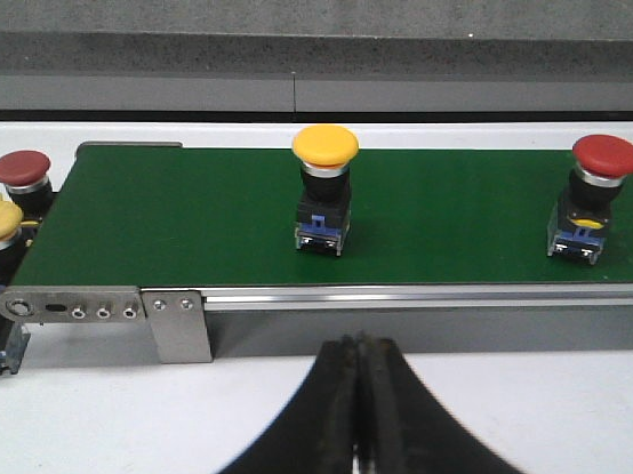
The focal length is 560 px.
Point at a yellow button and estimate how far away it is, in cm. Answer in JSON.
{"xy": [326, 145], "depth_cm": 31.5}
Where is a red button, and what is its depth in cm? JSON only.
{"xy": [610, 157], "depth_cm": 32.7}
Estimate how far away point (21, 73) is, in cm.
55.0
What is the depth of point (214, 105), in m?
0.596
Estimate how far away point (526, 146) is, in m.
0.593
